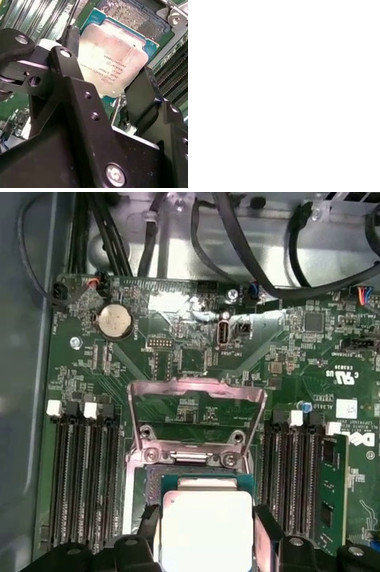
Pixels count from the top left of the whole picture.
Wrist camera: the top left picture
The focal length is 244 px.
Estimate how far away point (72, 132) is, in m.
0.077
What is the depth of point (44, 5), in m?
0.168
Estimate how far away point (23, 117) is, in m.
0.230
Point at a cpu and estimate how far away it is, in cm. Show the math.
Location: (110, 58)
Endpoints: (79, 38), (137, 74)
Span in the image = √((137 - 79)² + (74 - 38)²) = 68 px
True span ≈ 4.4 cm
Distance from the camera = focal length × true span / span in the image = 244 × 4.4 / 68 = 15.8 cm
